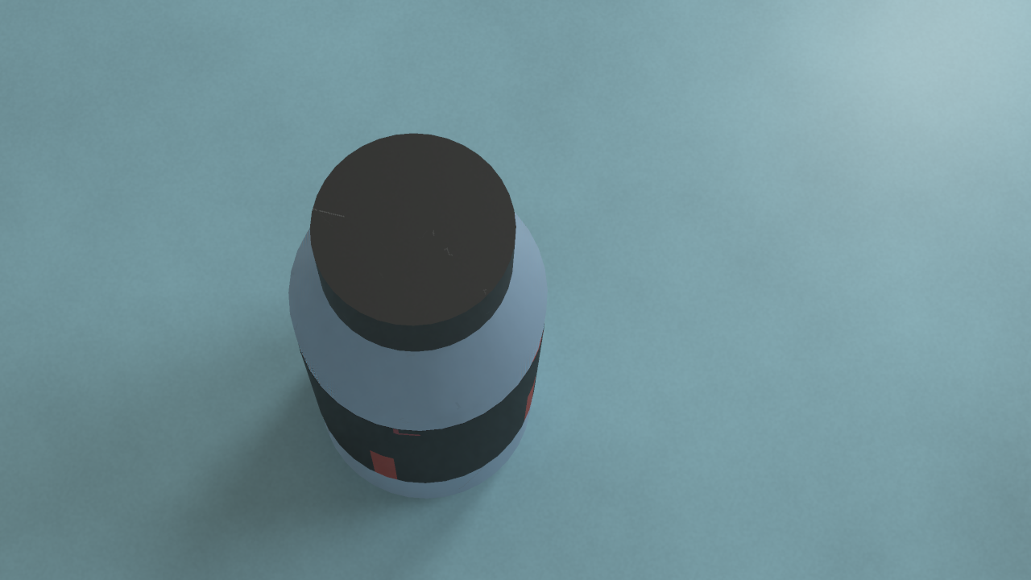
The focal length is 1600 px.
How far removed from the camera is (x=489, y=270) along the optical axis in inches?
9.10

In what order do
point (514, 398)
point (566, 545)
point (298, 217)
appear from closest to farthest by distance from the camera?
point (514, 398)
point (566, 545)
point (298, 217)

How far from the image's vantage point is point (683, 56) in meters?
0.35

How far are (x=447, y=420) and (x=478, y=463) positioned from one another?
0.134ft

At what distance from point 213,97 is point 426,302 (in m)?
0.13

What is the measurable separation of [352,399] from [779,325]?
0.361ft

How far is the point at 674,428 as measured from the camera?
0.32m

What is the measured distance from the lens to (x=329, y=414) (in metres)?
0.28

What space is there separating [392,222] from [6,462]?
0.406 feet

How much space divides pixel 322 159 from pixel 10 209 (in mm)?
65

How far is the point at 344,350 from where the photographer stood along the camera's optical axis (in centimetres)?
24.7

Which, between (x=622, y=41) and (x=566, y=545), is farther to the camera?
(x=622, y=41)

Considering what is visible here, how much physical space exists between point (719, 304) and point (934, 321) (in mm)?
45

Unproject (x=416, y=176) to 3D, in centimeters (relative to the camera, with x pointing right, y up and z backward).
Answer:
(-1.5, 1.7, -23.5)

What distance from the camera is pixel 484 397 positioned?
0.835 ft

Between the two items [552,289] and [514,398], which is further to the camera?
[552,289]

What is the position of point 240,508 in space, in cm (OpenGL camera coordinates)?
(-5.4, -4.3, -31.3)

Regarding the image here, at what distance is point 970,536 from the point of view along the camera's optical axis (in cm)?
31.6

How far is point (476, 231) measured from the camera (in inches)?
9.17

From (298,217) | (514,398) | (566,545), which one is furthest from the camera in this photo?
(298,217)

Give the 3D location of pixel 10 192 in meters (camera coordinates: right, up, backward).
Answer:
(-0.105, 0.020, -0.333)

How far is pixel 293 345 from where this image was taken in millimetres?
324

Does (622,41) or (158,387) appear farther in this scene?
(622,41)
